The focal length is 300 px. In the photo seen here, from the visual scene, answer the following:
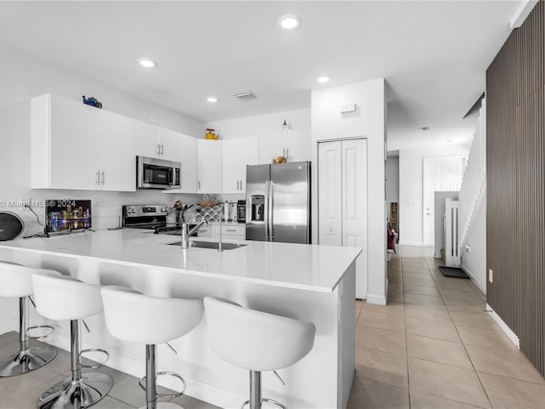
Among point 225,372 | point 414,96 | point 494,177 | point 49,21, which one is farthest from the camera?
point 414,96

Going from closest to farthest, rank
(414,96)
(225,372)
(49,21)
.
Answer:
(225,372) → (49,21) → (414,96)

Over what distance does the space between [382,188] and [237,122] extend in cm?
288

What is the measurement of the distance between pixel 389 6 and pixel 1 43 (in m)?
3.46

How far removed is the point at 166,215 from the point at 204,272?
346 cm

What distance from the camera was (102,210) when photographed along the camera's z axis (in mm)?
3675

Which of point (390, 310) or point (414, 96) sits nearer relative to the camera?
point (390, 310)

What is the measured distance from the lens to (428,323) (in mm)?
3179

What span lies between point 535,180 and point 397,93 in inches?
94.2

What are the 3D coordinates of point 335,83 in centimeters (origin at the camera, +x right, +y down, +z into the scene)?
(77, -151, 376)

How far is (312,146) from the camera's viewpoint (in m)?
4.02

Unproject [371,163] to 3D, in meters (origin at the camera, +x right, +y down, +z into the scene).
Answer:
(1.21, -0.50, 3.74)

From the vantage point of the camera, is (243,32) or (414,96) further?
(414,96)

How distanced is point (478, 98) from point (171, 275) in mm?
4973

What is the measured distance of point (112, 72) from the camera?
10.9ft

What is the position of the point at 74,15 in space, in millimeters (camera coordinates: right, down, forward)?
(-1589, -1509, 2325)

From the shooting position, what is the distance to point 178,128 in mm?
4955

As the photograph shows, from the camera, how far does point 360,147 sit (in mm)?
3803

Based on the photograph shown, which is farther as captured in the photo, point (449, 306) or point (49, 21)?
point (449, 306)

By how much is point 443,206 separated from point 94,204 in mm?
6334

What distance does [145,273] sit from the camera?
79.4 inches

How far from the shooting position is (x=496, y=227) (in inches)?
124

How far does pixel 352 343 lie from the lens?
6.74 ft
